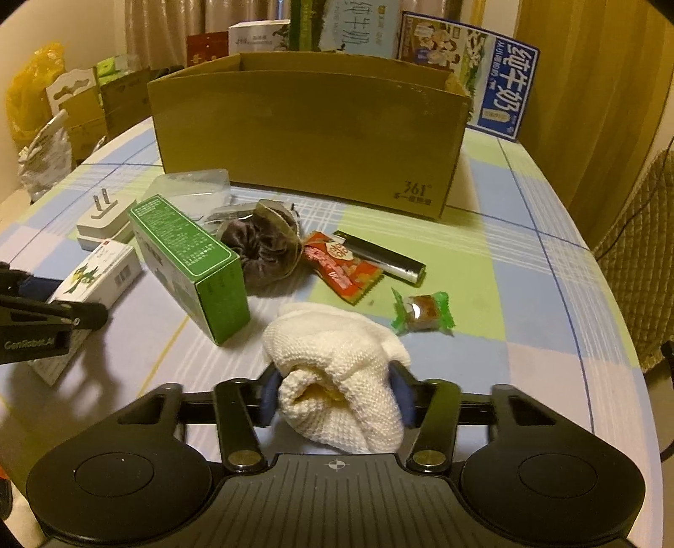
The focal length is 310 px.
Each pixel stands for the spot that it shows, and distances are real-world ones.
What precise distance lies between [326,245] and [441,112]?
0.490ft

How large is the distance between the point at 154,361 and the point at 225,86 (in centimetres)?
25.0

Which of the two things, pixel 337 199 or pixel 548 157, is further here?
pixel 548 157

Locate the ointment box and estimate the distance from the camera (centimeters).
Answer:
(97, 274), 18.4 centimeters

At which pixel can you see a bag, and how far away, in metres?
(260, 248), 0.205 metres

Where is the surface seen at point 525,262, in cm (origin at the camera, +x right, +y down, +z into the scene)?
(18.8, -2.8, 27.3)

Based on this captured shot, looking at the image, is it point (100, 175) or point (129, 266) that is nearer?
point (129, 266)

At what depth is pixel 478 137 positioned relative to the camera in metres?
0.522

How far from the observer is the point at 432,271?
25.4 centimetres

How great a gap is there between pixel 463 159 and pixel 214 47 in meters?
0.569

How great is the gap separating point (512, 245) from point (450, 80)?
0.756 feet

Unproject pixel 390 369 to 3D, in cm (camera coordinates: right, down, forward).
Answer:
(2.1, 3.1, 12.0)

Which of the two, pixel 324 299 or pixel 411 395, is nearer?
pixel 411 395

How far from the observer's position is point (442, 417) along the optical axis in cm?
7.3

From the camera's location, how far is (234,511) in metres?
0.041

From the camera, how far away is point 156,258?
0.619 feet

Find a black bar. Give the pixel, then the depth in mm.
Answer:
[378, 254], 247 mm

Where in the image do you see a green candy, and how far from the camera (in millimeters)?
(424, 312), 204 millimeters

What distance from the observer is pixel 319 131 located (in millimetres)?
262

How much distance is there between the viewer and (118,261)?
197mm

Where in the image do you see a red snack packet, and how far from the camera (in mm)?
(340, 265), 230 mm

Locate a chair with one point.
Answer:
(640, 252)

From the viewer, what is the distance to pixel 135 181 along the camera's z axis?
1.113ft
